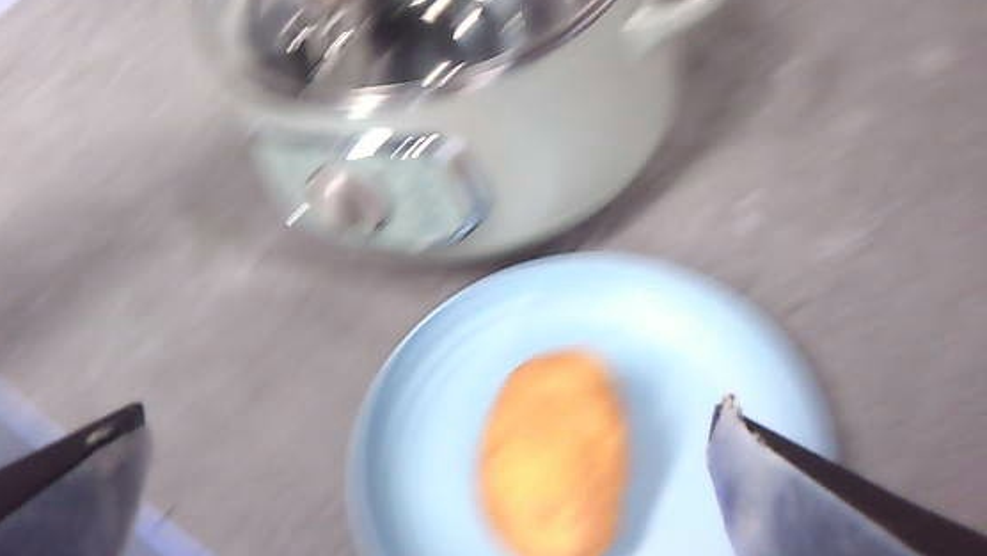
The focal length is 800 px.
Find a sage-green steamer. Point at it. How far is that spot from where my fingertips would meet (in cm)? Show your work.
Where the fingertips would meet: pixel (432, 425), depth ≈ 13.4 cm
Sage-green steamer: pixel (561, 150), depth ≈ 37.6 cm
Ahead = object depth - fingertip depth = 37.6 - 13.4 = 24.2 cm
Right of the fingertips ≈ 6.1 cm
Down from the fingertips ≈ -8.3 cm
Distance = √(ahead² + right² + down²) = √(24.2² + 6.1² + (-8.3)²) = 26.3 cm
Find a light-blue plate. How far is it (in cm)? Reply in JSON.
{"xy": [437, 400], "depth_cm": 39.8}
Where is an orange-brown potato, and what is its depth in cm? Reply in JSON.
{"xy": [556, 457], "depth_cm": 30.9}
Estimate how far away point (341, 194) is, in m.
0.38
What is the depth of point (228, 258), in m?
0.51
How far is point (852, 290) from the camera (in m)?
0.38
